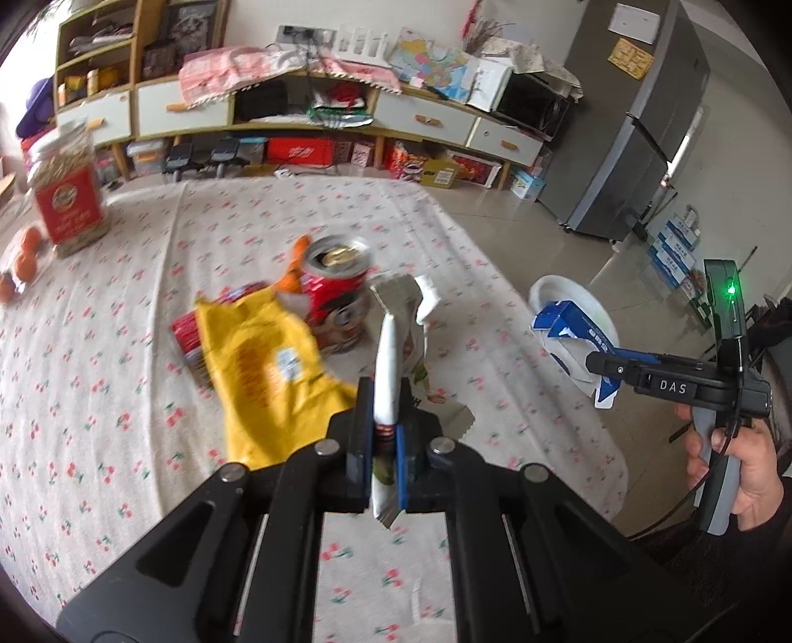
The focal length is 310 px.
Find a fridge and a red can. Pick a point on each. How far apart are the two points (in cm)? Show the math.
Fridge: at (617, 141), depth ≈ 101.3 cm
Red can: at (336, 264), depth ≈ 19.8 cm
Difference in the image plane ≈ 146.9 cm
Depth difference = 101.3 - 19.8 = 81.5 cm
Straight-line distance = √(difference in the image plane² + depth difference²) = √(146.9² + 81.5²) = 168.0 cm
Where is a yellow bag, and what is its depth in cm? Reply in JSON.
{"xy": [276, 391], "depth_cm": 16.2}
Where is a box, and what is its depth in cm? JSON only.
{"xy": [292, 150], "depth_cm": 105.8}
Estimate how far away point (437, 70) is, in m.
1.056
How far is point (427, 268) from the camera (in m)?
0.344
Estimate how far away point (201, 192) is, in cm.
33.5
